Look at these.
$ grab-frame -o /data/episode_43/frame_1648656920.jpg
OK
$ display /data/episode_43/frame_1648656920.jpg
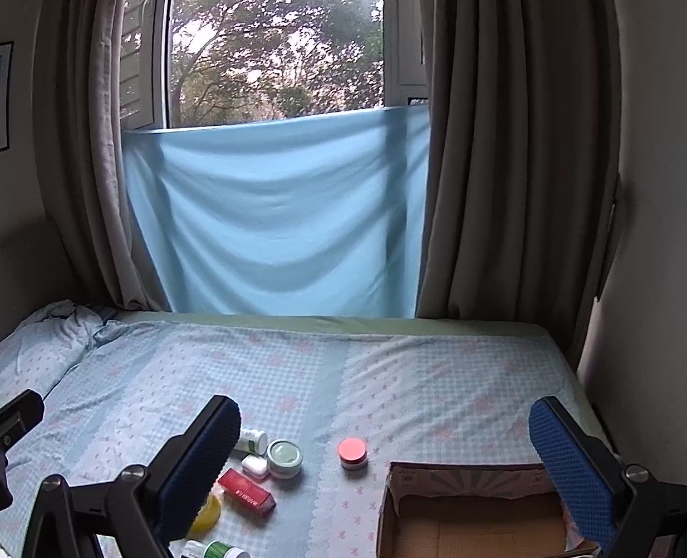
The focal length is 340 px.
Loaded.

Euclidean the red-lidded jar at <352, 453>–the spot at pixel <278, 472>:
142 mm
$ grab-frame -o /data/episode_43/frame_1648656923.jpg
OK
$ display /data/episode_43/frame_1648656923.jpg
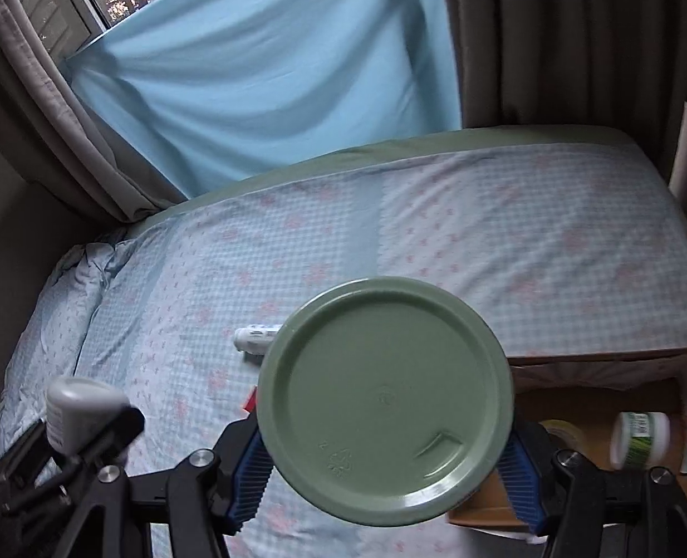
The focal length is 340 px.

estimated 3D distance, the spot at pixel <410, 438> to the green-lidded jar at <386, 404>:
11 mm
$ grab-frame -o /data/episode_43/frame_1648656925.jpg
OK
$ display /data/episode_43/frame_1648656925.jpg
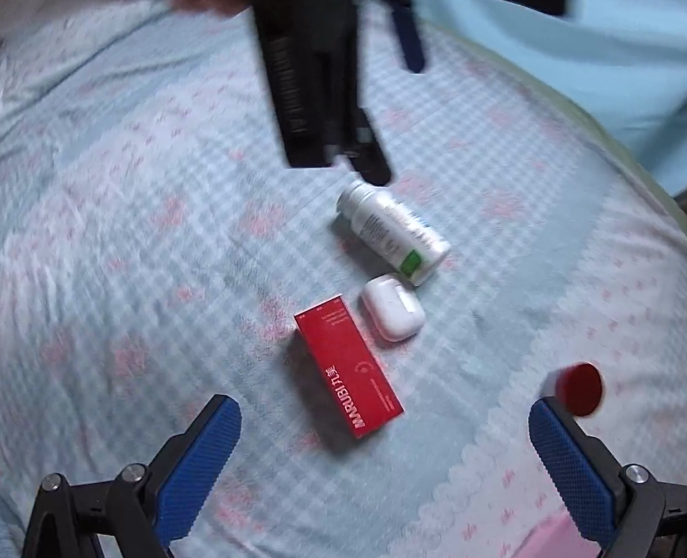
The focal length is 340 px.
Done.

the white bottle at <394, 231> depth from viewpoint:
278 mm
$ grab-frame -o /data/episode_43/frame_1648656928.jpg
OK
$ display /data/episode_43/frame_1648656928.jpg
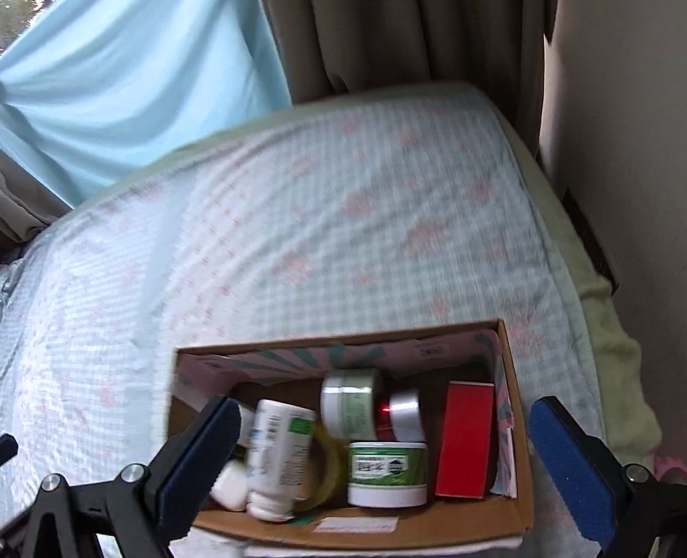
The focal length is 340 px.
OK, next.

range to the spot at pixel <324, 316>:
397 mm
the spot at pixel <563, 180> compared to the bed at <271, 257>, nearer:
The bed at <271, 257>
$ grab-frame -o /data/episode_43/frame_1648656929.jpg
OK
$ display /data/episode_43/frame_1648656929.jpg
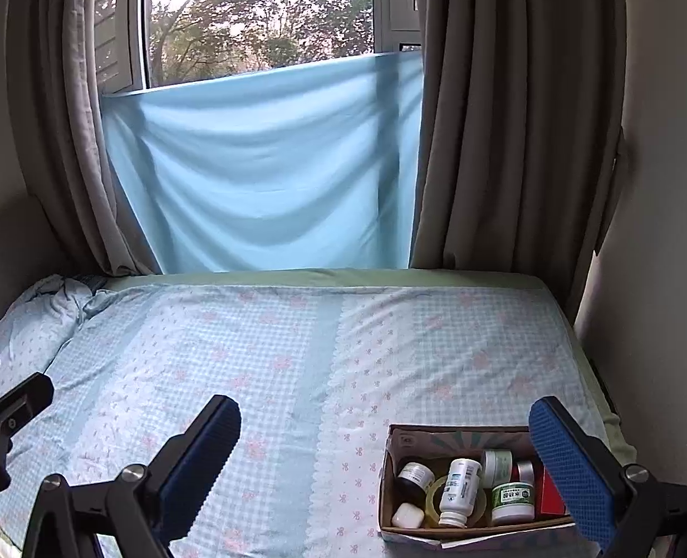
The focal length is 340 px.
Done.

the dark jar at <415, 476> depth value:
447 mm
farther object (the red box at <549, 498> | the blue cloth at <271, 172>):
The blue cloth
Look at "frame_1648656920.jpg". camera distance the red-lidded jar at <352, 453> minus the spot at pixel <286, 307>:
-747 mm
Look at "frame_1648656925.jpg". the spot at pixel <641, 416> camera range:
246 mm
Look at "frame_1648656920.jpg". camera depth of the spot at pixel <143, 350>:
939 mm
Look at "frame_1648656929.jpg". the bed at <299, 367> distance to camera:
722 mm
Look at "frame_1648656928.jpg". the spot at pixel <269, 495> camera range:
237 mm
